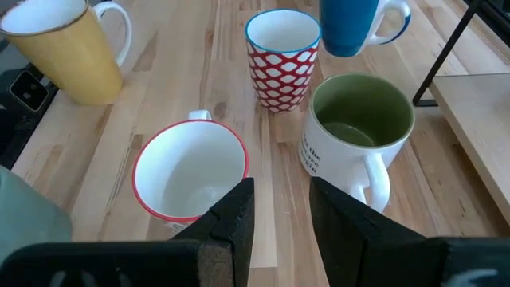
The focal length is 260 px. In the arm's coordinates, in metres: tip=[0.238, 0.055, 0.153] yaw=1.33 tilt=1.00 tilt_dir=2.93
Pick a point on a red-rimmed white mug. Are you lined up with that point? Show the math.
Red-rimmed white mug: pixel (191, 171)
Where the gripper would land if it went straight down: (278, 269)
Offset right in the image ~ -0.082 m
Offset up in the image ~ 0.080 m
Image right, in the arm's axes = (cos(yaw), sin(yaw)) = (cos(1.33), sin(1.33)) = (0.238, 0.971)
Image up, in the arm's axes = (-sin(yaw), cos(yaw)) = (-0.971, 0.238)
Move = offset right * image right + offset up * image up = -0.082 * (0.238, 0.971) + 0.080 * (-0.971, 0.238) = (-0.097, -0.061) m
Goal = tip + move = (0.238, 0.055) + (-0.097, -0.061) = (0.141, -0.006) m
Distance to move = sqrt((-0.097)**2 + (-0.061)**2) = 0.115 m
Lined up (within 0.02 m)? 0.115 >= 0.02, so no
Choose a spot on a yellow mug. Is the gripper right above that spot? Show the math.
Yellow mug: pixel (68, 52)
Where the gripper would land if it went straight down: (278, 269)
Offset right in the image ~ -0.235 m
Offset up in the image ~ 0.210 m
Image right, in the arm's axes = (cos(yaw), sin(yaw)) = (cos(1.33), sin(1.33)) = (0.238, 0.971)
Image up, in the arm's axes = (-sin(yaw), cos(yaw)) = (-0.971, 0.238)
Move = offset right * image right + offset up * image up = -0.235 * (0.238, 0.971) + 0.210 * (-0.971, 0.238) = (-0.260, -0.178) m
Goal = tip + move = (0.238, 0.055) + (-0.260, -0.178) = (-0.022, -0.123) m
Distance to move = sqrt((-0.260)**2 + (-0.178)**2) = 0.315 m
Lined up (within 0.02 m)? 0.315 >= 0.02, so no
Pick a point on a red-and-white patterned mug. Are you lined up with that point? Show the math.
Red-and-white patterned mug: pixel (280, 60)
Where the gripper would land if it went straight down: (278, 269)
Offset right in the image ~ 0.009 m
Offset up in the image ~ 0.179 m
Image right, in the arm's axes = (cos(yaw), sin(yaw)) = (cos(1.33), sin(1.33)) = (0.238, 0.971)
Image up, in the arm's axes = (-sin(yaw), cos(yaw)) = (-0.971, 0.238)
Move = offset right * image right + offset up * image up = 0.009 * (0.238, 0.971) + 0.179 * (-0.971, 0.238) = (-0.172, 0.051) m
Goal = tip + move = (0.238, 0.055) + (-0.172, 0.051) = (0.066, 0.106) m
Distance to move = sqrt((-0.172)**2 + 0.051**2) = 0.179 m
Lined up (within 0.02 m)? 0.179 >= 0.02, so no
